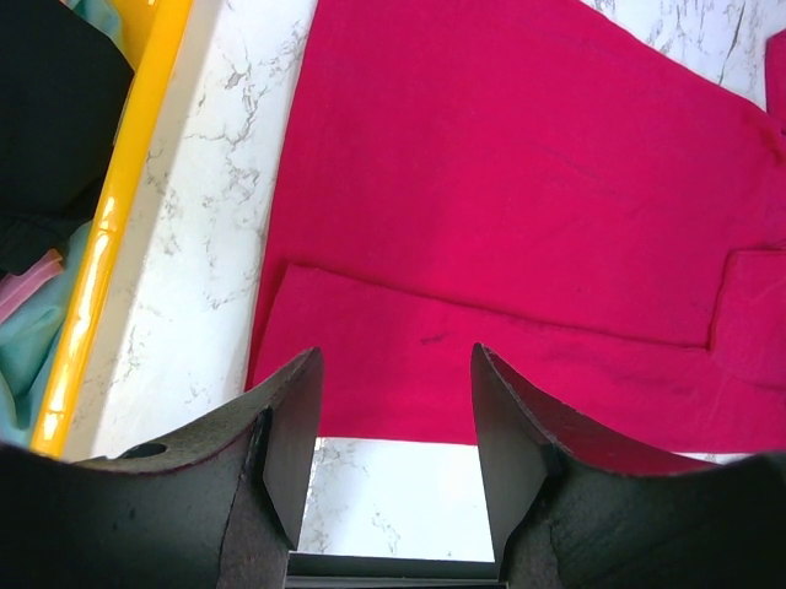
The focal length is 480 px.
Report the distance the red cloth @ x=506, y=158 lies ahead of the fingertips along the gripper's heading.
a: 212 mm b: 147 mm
a: 212 mm
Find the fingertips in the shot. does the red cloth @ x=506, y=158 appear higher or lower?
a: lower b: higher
b: higher
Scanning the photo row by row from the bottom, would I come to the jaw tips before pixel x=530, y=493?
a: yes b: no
b: no
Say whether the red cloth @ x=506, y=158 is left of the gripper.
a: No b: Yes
a: No
